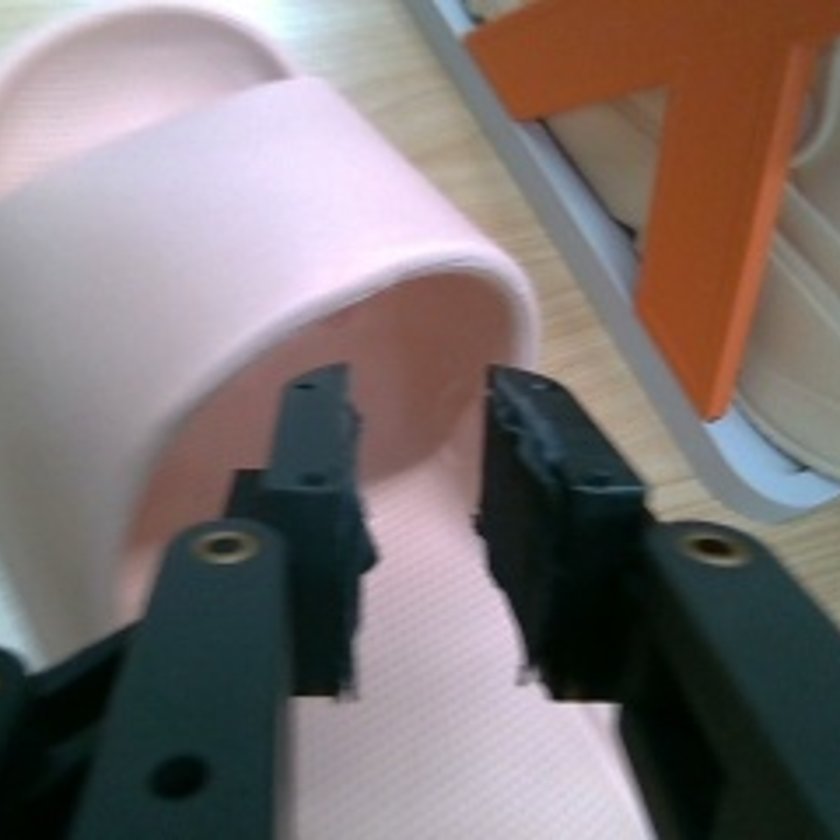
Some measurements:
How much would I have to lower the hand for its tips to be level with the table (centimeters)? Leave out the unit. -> 7.0
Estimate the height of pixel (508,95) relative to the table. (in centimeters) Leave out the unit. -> 1.6
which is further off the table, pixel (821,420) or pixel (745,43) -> pixel (745,43)
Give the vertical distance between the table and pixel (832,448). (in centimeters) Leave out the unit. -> 2.4
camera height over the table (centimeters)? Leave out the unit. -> 16.6
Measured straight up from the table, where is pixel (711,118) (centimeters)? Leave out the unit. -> 6.2
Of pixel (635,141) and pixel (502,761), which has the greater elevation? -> pixel (635,141)
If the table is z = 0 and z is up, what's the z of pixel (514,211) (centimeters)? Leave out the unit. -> 0.0
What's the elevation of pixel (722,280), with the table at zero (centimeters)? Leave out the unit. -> 4.1
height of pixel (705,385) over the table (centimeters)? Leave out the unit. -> 1.9
